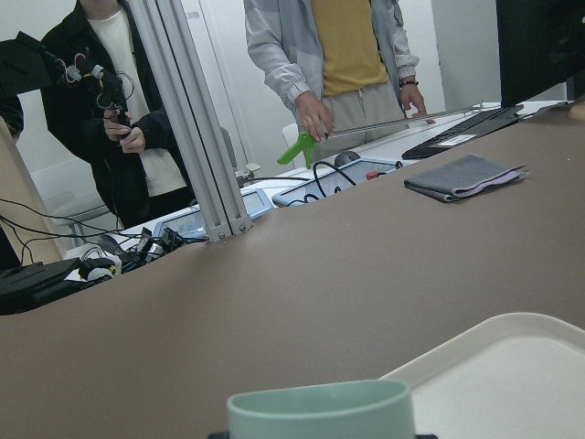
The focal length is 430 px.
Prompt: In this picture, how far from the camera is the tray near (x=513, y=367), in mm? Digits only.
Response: 274

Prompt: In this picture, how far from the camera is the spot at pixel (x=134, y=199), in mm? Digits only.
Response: 1416

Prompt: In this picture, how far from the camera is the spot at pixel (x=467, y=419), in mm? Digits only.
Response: 247

